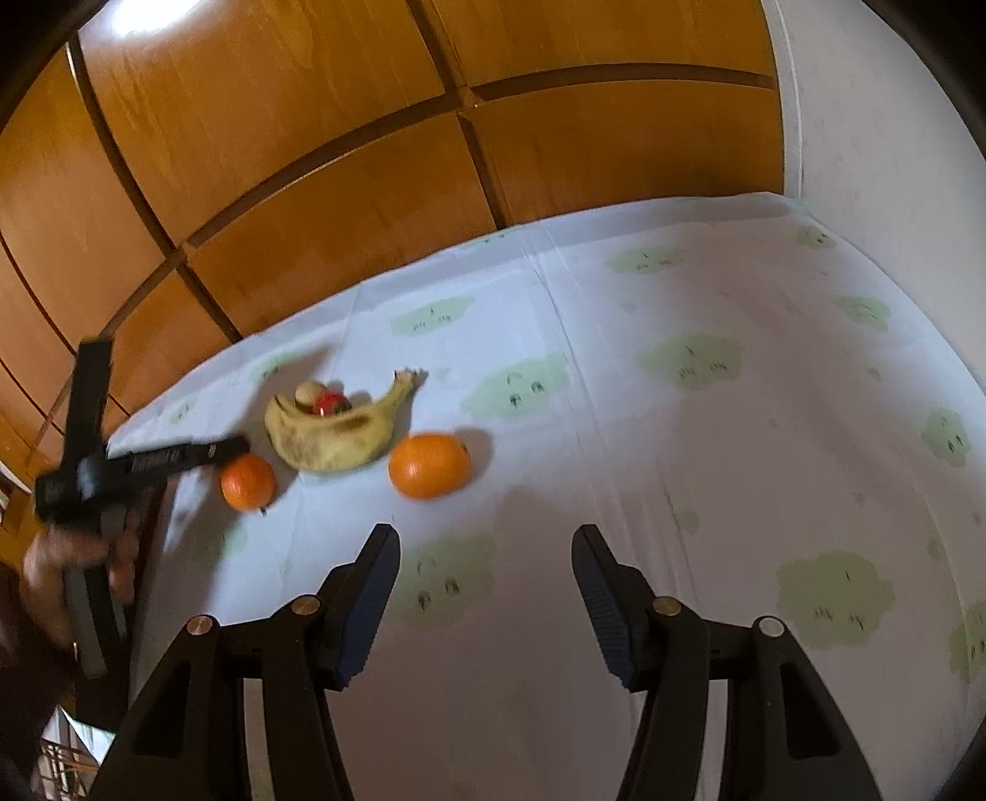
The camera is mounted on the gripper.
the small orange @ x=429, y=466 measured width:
4cm
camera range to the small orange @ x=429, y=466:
17cm
